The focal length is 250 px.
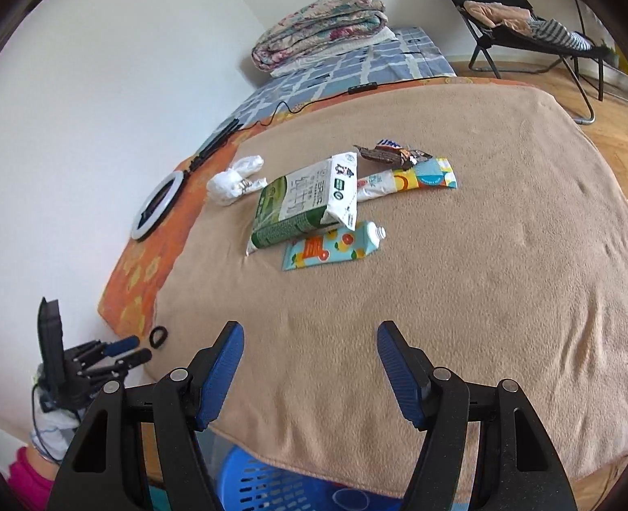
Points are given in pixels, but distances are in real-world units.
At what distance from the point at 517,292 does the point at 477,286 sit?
3.5 cm

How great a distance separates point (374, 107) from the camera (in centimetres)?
36.5

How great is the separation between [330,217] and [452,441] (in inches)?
7.83

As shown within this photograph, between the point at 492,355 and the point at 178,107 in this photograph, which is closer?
the point at 492,355

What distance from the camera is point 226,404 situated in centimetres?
20.1

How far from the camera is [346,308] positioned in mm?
203

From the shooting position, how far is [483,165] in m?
0.22

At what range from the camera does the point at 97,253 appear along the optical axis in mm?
587

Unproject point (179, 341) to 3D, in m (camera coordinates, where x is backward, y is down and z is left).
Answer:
(-0.275, 0.109, 0.173)

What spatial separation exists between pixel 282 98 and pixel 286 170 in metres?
0.59

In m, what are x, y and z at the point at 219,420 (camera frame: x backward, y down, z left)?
(-0.195, 0.162, 0.093)

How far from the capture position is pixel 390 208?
0.24 meters

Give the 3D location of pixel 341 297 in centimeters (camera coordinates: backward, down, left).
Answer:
(-21.0, 3.6, -2.3)

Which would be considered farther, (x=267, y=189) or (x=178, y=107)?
(x=178, y=107)

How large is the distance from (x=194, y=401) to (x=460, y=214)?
0.777 ft

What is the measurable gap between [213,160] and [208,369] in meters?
0.66

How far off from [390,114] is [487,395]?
1.283ft

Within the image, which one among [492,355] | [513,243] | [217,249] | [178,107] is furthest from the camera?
[178,107]

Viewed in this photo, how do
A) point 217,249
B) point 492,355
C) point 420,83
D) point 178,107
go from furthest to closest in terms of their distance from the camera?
point 178,107 > point 420,83 > point 217,249 > point 492,355

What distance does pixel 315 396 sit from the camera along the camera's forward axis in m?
0.17

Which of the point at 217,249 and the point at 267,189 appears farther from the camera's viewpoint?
the point at 217,249

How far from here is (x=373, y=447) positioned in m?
0.13

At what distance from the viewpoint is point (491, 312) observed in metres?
0.15
